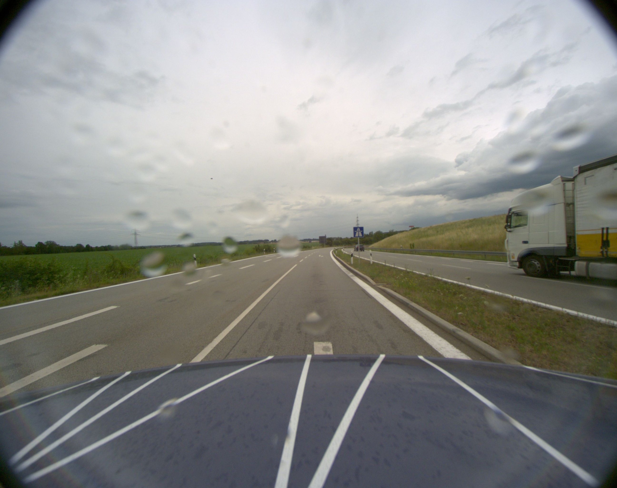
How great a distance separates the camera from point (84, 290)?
9.13 meters

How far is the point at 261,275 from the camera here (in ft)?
39.6

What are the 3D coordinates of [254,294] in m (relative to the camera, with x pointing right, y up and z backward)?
(-1.89, -1.63, -7.38)

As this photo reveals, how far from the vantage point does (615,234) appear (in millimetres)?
6541

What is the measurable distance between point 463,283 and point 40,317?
43.7 ft

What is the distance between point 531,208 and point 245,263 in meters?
19.3

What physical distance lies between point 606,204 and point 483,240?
23489 millimetres

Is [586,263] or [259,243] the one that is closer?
[586,263]

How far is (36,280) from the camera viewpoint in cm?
984

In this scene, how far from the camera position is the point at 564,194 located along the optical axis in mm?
7903

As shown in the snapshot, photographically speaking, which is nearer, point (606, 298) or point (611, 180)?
point (606, 298)

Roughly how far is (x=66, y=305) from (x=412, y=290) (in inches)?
435

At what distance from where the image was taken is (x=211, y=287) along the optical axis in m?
8.81

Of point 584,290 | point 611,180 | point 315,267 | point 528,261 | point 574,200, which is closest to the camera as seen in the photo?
point 611,180

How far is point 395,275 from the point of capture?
35.0 feet

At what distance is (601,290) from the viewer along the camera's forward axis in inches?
277

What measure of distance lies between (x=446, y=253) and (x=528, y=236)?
68.7 ft

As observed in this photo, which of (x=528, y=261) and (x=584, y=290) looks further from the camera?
(x=528, y=261)

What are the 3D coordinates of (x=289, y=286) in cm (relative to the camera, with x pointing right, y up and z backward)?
(-83, -162, -882)

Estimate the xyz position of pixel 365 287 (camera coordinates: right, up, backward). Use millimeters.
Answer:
(2122, -1547, -8259)

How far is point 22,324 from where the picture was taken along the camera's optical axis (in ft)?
16.5

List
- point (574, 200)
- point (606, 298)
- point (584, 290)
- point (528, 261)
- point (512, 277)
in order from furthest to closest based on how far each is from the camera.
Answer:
point (512, 277) → point (528, 261) → point (574, 200) → point (584, 290) → point (606, 298)

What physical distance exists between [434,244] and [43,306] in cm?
4065
